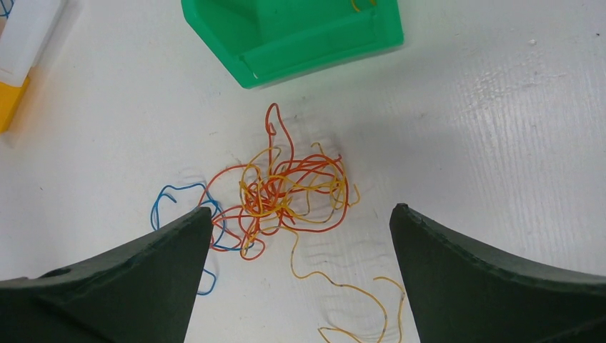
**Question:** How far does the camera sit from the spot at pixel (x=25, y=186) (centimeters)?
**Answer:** 42.5 cm.

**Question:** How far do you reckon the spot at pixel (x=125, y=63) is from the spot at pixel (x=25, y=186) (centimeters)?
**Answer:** 26.5 cm.

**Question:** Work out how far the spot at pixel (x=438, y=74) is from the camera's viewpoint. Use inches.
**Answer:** 8.4 in.

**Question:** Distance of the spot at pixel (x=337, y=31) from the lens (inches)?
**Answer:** 7.5 in.

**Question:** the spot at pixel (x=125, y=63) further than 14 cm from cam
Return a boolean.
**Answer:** True

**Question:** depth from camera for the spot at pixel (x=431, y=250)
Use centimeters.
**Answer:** 10.3 cm.

